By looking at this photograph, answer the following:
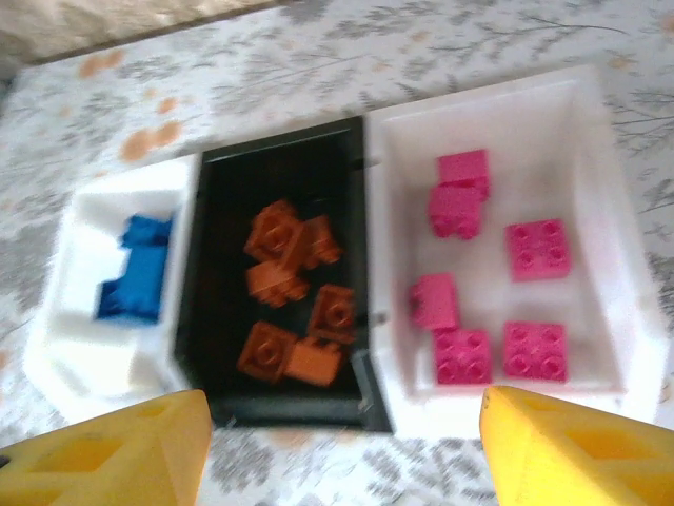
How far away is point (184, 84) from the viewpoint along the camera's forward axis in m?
0.441

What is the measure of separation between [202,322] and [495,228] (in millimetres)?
197

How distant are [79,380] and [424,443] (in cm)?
24.9

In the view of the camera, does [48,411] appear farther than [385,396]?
Yes

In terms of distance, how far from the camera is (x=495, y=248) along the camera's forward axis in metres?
0.269

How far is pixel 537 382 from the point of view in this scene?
0.693ft

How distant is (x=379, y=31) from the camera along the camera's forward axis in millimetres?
369

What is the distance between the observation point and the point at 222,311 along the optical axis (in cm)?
27.1

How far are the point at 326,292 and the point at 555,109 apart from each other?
0.172 meters

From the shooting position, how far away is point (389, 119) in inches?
9.38

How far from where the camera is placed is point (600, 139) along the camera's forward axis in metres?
0.194

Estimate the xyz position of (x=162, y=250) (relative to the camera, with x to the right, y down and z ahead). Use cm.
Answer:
(-12.8, -0.2, 29.7)

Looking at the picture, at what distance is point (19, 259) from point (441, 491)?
18.70 inches

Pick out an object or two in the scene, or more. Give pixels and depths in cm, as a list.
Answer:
- trays (605, 353): 21.2 cm

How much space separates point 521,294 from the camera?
0.254 metres

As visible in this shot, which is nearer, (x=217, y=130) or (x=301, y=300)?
(x=301, y=300)

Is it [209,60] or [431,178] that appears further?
[209,60]

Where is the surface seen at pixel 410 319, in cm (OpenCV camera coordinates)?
(4.0, 3.9, 23.8)
